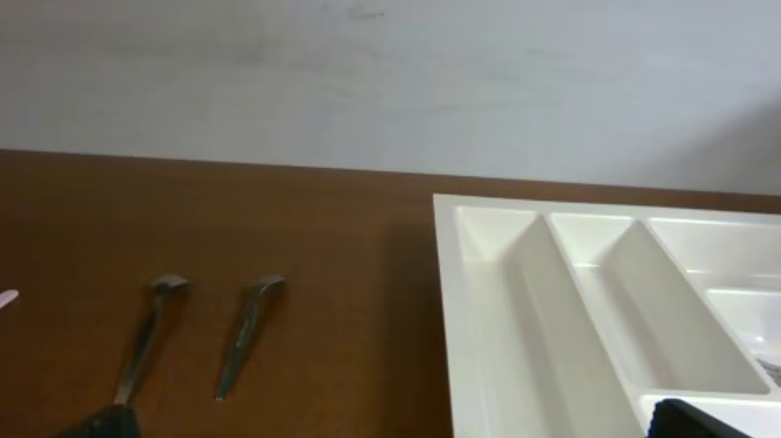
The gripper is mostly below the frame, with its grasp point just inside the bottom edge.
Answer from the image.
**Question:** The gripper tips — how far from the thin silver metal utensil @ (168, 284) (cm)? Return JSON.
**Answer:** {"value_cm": 35.8}

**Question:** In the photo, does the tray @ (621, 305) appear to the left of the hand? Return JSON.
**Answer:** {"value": false}

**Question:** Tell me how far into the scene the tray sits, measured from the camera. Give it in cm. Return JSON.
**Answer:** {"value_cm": 42.8}

